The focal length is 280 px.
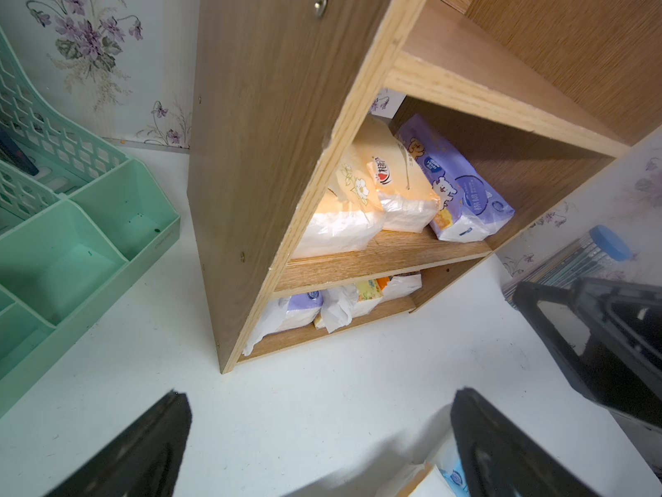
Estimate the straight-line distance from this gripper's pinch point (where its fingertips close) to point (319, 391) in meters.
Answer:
0.277

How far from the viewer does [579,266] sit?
0.528 metres

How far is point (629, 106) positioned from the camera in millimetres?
257

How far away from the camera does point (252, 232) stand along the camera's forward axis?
186mm

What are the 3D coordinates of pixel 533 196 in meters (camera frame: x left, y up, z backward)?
(-0.229, 0.055, -0.321)

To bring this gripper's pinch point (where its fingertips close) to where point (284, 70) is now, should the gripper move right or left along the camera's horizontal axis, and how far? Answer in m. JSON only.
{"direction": "left", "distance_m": 0.019}

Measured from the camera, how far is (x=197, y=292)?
0.349m

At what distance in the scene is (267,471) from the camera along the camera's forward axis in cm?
28.1

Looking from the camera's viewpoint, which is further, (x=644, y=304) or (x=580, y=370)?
(x=580, y=370)

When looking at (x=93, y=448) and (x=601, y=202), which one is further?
(x=601, y=202)

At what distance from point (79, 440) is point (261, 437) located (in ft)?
0.522

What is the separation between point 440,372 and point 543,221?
1.721ft

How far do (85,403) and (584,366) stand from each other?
39.5 cm

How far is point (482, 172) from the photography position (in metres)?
0.365

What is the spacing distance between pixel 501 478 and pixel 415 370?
1.231ft

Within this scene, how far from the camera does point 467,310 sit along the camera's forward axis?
0.557 m

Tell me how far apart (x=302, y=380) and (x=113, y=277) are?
9.26 inches

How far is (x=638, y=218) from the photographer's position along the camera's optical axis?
585mm

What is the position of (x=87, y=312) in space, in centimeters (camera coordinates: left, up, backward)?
(23.6, -5.8, -26.2)

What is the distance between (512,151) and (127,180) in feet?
1.488

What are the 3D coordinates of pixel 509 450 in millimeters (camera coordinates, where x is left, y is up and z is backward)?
(-44, -47, -71)

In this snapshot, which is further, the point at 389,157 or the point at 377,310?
the point at 377,310

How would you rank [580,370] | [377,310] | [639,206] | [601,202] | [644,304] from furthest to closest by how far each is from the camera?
[601,202] > [639,206] > [377,310] > [580,370] > [644,304]

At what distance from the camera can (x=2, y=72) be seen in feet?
0.935

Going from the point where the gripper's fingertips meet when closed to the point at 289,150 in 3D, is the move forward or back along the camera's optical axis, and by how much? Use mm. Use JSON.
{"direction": "forward", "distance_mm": 36}

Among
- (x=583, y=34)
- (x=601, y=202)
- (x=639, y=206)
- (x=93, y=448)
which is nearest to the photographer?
(x=93, y=448)

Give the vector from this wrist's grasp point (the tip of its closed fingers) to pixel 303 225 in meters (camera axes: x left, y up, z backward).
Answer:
(0.011, 0.060, -0.047)
